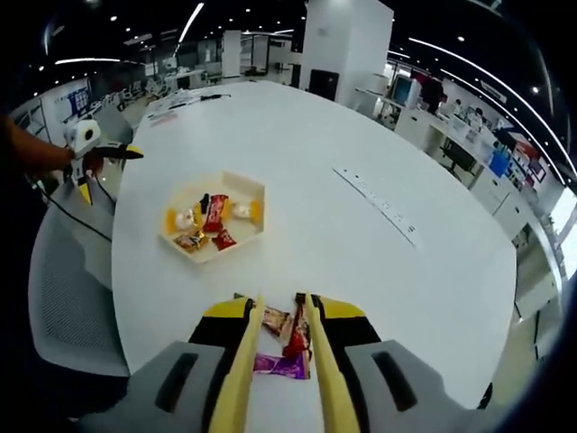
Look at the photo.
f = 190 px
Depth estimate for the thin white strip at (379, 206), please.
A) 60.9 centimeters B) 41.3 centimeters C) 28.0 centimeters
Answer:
B) 41.3 centimeters
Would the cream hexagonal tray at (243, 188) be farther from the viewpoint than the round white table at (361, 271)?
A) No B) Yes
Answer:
B) Yes
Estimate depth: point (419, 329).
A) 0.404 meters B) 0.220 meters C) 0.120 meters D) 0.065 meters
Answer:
B) 0.220 meters
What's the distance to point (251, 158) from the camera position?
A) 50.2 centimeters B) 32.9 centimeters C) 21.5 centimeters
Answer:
A) 50.2 centimeters
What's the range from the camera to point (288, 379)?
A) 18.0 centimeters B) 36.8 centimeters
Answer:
A) 18.0 centimeters
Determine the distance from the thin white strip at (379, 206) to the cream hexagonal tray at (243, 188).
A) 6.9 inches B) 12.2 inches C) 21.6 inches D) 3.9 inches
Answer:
B) 12.2 inches
